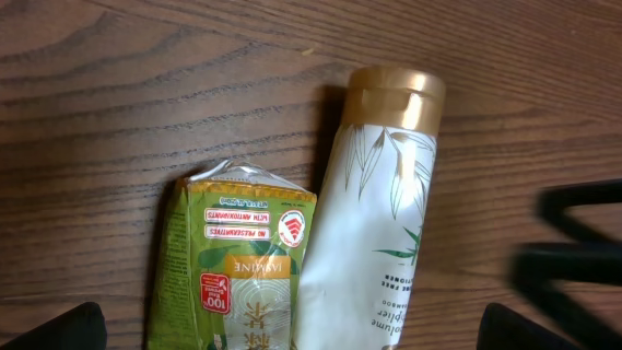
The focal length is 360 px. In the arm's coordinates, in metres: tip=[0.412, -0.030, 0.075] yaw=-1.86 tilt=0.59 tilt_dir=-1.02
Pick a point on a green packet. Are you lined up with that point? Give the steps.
Green packet: at (238, 211)
Going straight down, the gripper lands at: (240, 286)
Error right in the image ≈ -0.001 m
Error up in the image ≈ 0.027 m
Image right, in the arm's axes = (cos(yaw), sin(yaw)) = (cos(-1.86), sin(-1.86)) = (-0.285, -0.958)
Image up, in the arm's axes = (-sin(yaw), cos(yaw)) = (0.958, -0.285)
Move = error right × image right + error up × image up = -0.001 × (-0.285, -0.958) + 0.027 × (0.958, -0.285) = (0.026, -0.007) m
Target = tip + move = (0.412, -0.030) + (0.026, -0.007) = (0.438, -0.037) m
Distance to move = √(0.026² + (-0.007)²) = 0.027 m
Lined up (within 0.02 m)? 0.027 ≥ 0.02, so no
